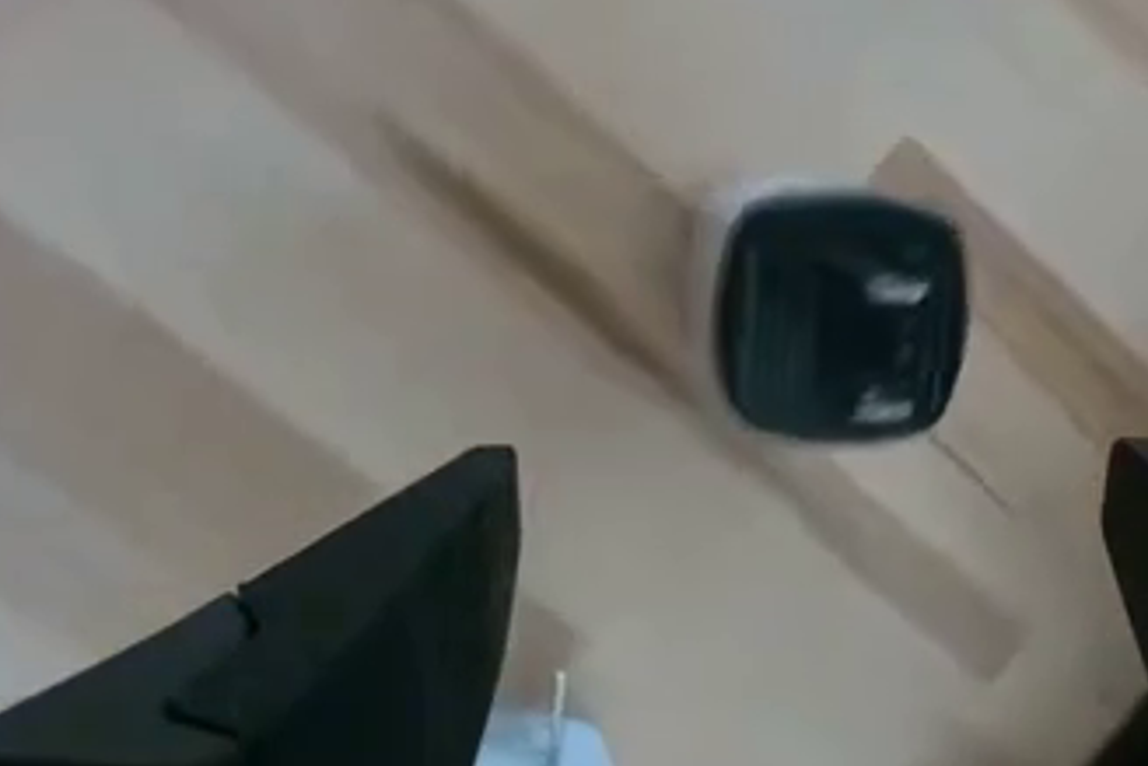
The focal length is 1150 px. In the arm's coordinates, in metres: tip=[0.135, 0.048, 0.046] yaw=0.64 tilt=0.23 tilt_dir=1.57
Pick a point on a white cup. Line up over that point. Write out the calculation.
White cup: pixel (831, 313)
Where the gripper would land: (794, 430)
Gap right in the image ~ 0.004 m
Gap up in the image ~ 0.013 m
Image right, in the arm's axes = (cos(yaw), sin(yaw)) = (cos(0.64), sin(0.64)) = (0.802, 0.597)
Image up, in the arm's axes = (-sin(yaw), cos(yaw)) = (-0.597, 0.802)
Move = gap right * image right + gap up * image up = 0.004 * (0.802, 0.597) + 0.013 * (-0.597, 0.802) = (-0.005, 0.013) m
New position = tip + move = (0.135, 0.048) + (-0.005, 0.013) = (0.130, 0.061) m
Distance to move = sqrt((-0.005)**2 + 0.013**2) = 0.014 m
Lined up before moving (within 0.02 m)? 0.014 < 0.02, so yes
